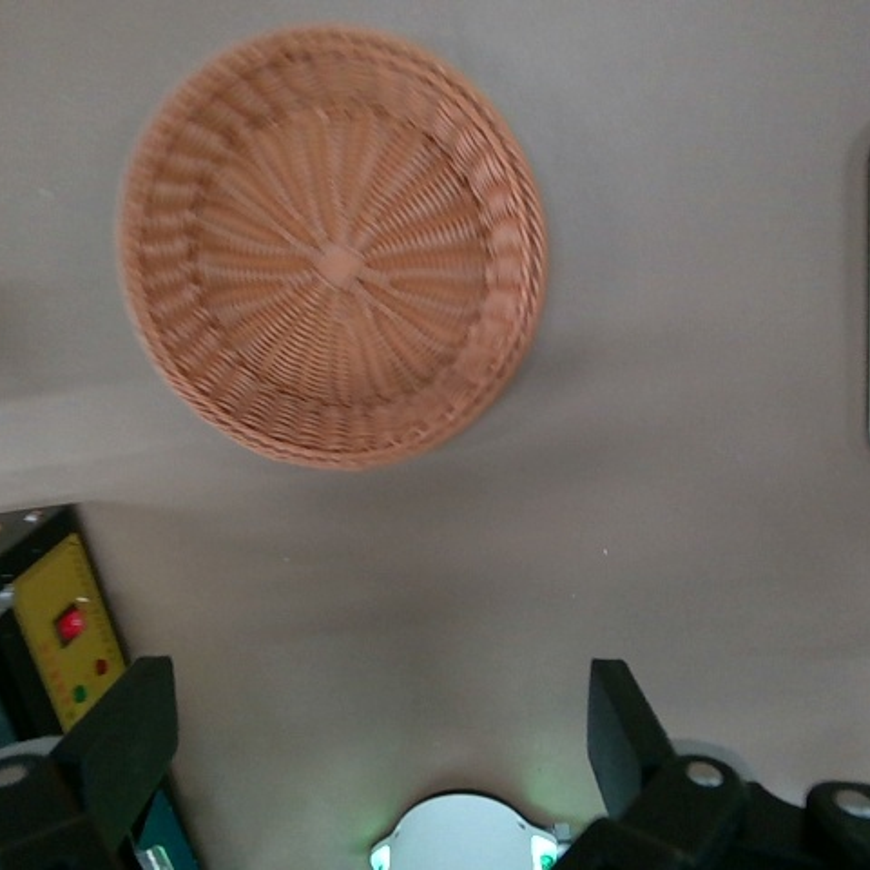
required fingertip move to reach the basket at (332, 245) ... 65 mm left, 138 mm up, 384 mm forward
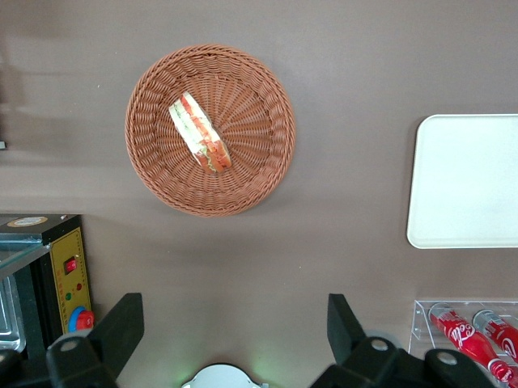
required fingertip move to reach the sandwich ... 81 mm left, 101 mm up, 344 mm forward
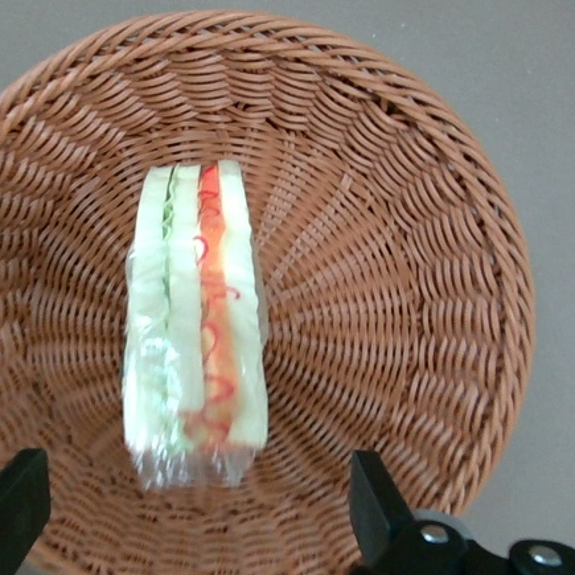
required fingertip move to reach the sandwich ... 4 mm left, 36 mm up, 29 mm forward
